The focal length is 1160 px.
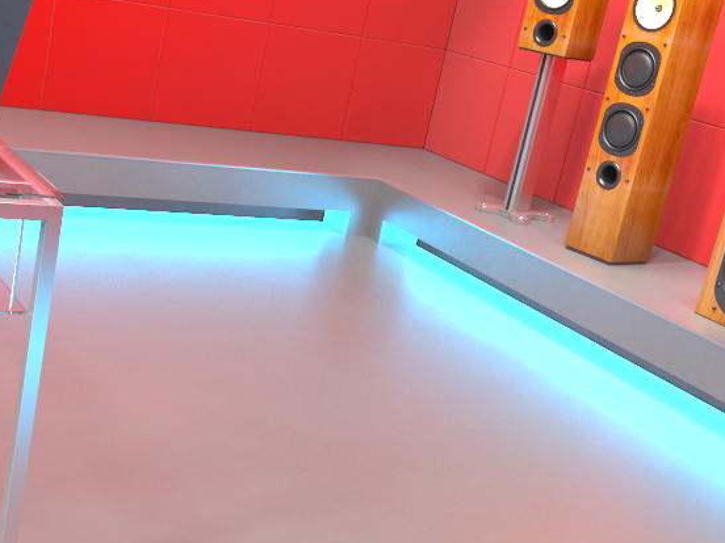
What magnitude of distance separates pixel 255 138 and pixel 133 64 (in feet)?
2.09

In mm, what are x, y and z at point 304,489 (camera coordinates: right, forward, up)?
(-126, 2496, -469)

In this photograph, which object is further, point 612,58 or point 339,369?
point 612,58

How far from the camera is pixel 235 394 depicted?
2.93m

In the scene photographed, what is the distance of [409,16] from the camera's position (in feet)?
18.5

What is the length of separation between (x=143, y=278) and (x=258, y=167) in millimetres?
1006

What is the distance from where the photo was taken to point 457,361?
3.57 metres

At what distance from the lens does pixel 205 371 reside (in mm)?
3033

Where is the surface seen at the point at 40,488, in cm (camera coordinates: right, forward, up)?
(-63, 224, -43)

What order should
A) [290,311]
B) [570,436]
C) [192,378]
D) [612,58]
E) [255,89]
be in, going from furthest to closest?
[255,89] > [612,58] > [290,311] > [570,436] > [192,378]

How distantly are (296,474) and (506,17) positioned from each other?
11.1 feet

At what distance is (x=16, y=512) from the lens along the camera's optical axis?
1812mm

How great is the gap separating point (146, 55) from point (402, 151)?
1383 mm

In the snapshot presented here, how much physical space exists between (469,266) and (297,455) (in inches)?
84.2

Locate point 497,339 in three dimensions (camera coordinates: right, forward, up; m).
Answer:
(0.44, 3.88, -0.22)

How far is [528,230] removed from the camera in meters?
4.45

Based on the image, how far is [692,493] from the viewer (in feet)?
9.70

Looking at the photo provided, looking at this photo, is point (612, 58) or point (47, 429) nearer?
point (47, 429)

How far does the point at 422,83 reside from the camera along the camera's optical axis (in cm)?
580

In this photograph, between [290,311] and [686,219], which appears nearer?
[290,311]

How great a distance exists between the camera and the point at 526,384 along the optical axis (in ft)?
11.5

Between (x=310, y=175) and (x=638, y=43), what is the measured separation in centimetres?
136

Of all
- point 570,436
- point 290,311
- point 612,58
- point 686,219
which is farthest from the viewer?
point 612,58
